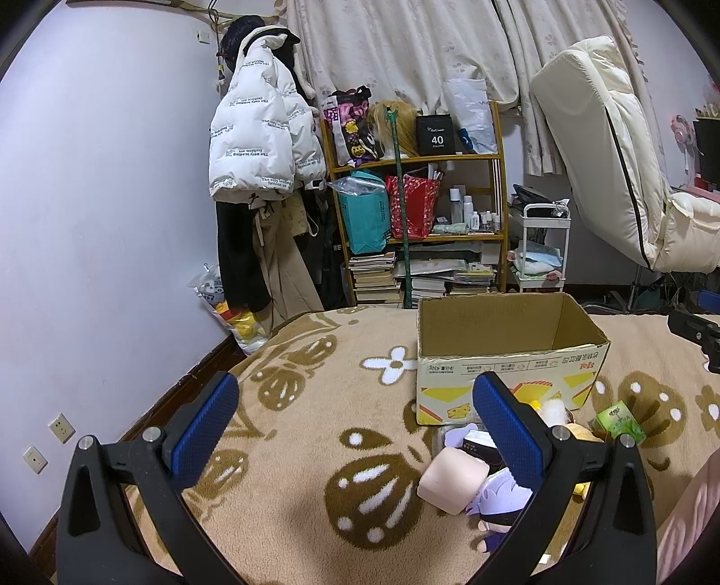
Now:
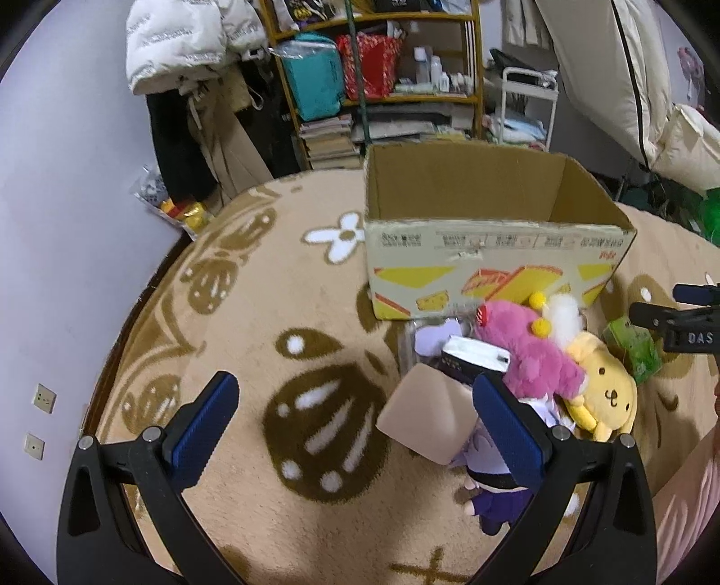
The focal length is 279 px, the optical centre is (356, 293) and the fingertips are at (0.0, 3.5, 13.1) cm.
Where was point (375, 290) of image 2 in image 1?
[419, 403]
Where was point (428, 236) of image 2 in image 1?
[458, 367]
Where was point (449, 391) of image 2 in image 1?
[467, 462]
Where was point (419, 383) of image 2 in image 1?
[446, 458]
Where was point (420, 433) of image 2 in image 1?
[444, 492]
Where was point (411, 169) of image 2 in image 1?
[447, 317]
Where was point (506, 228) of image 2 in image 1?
[506, 359]
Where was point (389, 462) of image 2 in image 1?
[421, 520]
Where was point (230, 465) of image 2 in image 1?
[290, 519]
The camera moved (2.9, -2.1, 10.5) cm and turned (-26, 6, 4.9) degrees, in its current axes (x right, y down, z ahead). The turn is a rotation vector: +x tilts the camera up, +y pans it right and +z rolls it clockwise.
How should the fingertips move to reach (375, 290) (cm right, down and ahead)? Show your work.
Match in image 1: (419, 403)
Lens distortion: too large to triangulate
Depth by eye ≈ 22.1 cm
Right of the camera = (x − centre x) × depth ÷ focal length = (375 − 356) × 22.1 ÷ 279 = 1.5 cm
Down from the camera = (y − centre y) × depth ÷ focal length = (290 − 293) × 22.1 ÷ 279 = -0.2 cm
Offset = (right, down, depth) − fingertips = (1.5, -0.2, 22.1) − (0.0, 3.5, 13.1) = (1.5, -3.7, 9.0) cm
Between the fingers? no
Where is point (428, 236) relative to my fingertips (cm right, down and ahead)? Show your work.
Match in image 1: (458, 367)
Lens distortion: small
Corrected for the turn = (458, 367) rotated by (26, -6, -4.9) degrees = (425, 230)
Disparity in y = 230 − 236 = -6 px, too small to triangulate
Depth by eye ≈ 17.2 cm
Right of the camera ≈ 4.7 cm
Down from the camera ≈ -3.6 cm
Offset = (right, down, depth) − fingertips = (4.7, -3.6, 17.2) − (0.0, 3.5, 13.1) = (4.7, -7.1, 4.1) cm
Between the fingers? no
